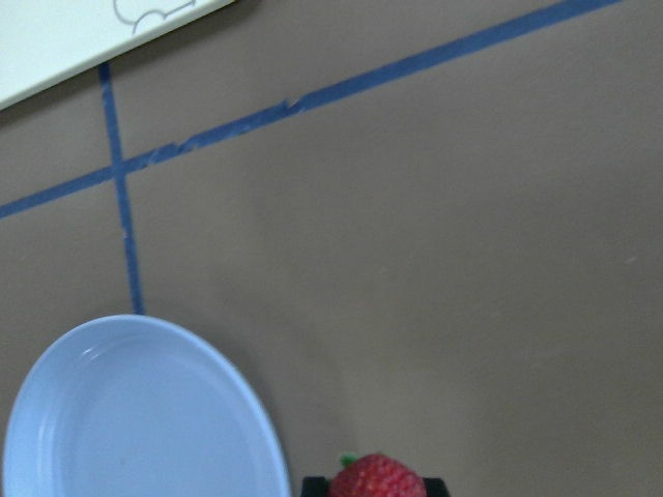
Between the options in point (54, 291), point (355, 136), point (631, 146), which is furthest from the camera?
point (54, 291)

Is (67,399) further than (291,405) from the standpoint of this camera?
Yes

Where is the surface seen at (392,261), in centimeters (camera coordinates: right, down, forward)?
(3.1, 0.8, 25.4)

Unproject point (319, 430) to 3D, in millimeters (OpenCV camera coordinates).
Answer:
(-7, 100, 261)

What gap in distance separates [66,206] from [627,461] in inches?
14.30

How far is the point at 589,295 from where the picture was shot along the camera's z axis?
220 millimetres

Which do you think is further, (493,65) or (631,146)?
(493,65)

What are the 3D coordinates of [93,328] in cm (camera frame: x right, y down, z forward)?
(-14.4, 4.9, 28.9)

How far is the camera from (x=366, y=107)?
0.265m

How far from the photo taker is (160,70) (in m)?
0.316

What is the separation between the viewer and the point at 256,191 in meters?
0.285

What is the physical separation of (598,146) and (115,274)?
0.292m

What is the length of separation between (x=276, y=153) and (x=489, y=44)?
129 millimetres

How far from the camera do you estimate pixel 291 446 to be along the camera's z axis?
0.265 m

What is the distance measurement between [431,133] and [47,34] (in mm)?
291

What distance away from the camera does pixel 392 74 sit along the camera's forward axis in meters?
0.261

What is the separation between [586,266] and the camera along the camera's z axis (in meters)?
0.221

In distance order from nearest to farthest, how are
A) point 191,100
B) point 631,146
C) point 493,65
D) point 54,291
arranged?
point 631,146
point 493,65
point 191,100
point 54,291

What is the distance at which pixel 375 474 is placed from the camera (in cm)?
13.3

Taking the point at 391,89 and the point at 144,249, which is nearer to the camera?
the point at 391,89

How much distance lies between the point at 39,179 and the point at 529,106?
331 mm

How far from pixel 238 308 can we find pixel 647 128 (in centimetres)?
22.7

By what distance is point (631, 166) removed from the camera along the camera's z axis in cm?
21.7
